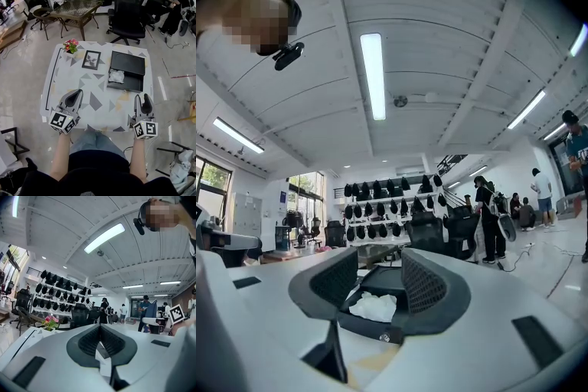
Prompt: What's the extra depth of pixel (402, 202) beyond pixel (421, 236)? Measure in feet.
Response: 2.1 ft

Prompt: I need to know which of pixel (347, 149) and pixel (304, 99) is farther from the camera.
Response: Pixel (347, 149)

Prompt: Pixel (364, 290) is how far from the camera? Measure in feet.
Response: 0.9 ft

Prompt: What is the distance between the camera and pixel (379, 88)? Measure in feet.
Response: 3.6 ft

